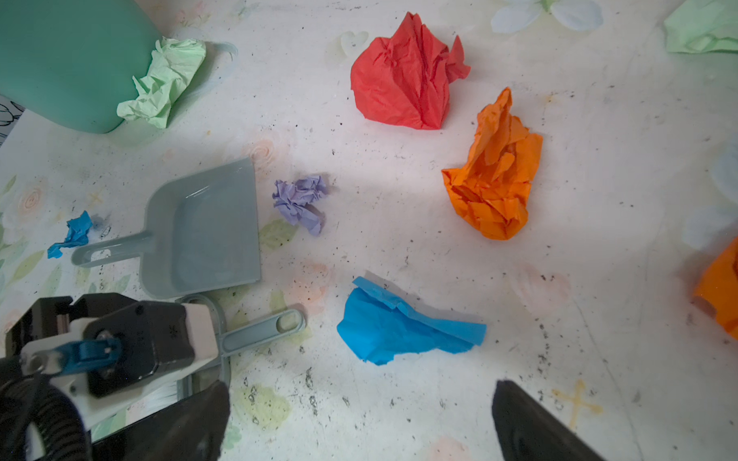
Input: 10 centimeters: is the spot at pixel 609,144 farther than that from the camera? Return a boolean.
Output: true
Input: What's the straight distance from the spot at pixel 226,275 over to the spot at pixel 609,144 (centimeters)?
Output: Somewhere around 33 centimeters.
Input: Work out how far the spot at pixel 68,223 is from the spot at pixel 534,296. In centimeters, please.
Output: 50 centimeters
